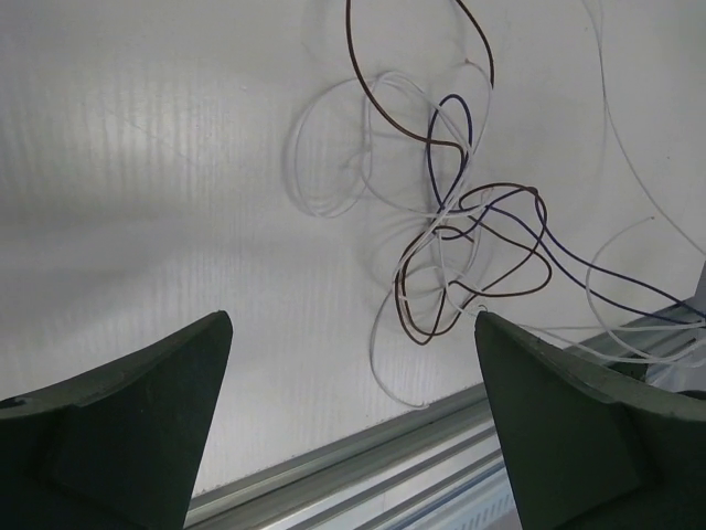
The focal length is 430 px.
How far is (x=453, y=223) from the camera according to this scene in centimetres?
27.1

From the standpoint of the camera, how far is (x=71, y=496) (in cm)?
7.0

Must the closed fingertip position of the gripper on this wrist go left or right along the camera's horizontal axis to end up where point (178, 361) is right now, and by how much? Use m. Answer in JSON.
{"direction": "left", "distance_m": 0.038}

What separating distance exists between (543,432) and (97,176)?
16.3cm

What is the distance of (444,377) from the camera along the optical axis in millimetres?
312

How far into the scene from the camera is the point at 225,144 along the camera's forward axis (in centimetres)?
17.9

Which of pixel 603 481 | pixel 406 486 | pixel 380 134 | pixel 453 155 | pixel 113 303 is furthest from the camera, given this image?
pixel 406 486

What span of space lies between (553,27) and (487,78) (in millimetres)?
72

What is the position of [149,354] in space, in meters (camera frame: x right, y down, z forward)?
(-0.046, 0.019, 0.104)

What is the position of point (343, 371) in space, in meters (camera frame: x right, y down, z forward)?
(0.003, 0.056, 0.253)

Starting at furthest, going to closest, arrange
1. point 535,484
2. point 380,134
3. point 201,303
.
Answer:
point 380,134, point 201,303, point 535,484

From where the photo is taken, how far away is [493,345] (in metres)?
0.130

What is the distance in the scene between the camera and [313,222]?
21.3cm

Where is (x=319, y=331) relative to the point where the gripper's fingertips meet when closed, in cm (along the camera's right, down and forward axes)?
(-0.9, 1.3, 8.5)

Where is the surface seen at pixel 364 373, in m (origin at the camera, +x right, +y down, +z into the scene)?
(0.016, 0.060, 0.264)

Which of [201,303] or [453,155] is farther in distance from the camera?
[453,155]

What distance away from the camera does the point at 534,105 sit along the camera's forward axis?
284mm

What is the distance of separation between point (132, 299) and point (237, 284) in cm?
4.4

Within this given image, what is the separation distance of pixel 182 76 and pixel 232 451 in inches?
7.01

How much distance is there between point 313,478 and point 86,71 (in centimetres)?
24.1

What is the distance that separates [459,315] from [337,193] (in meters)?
0.139

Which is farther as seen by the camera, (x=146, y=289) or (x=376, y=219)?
(x=376, y=219)

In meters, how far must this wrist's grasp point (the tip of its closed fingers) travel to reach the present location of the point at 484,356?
0.051

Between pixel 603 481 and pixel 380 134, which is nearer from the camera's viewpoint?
pixel 603 481

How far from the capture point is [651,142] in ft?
1.308

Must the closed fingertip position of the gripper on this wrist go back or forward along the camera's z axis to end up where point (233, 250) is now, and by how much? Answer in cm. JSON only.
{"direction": "forward", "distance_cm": 4.4}

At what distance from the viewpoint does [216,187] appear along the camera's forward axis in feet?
0.596
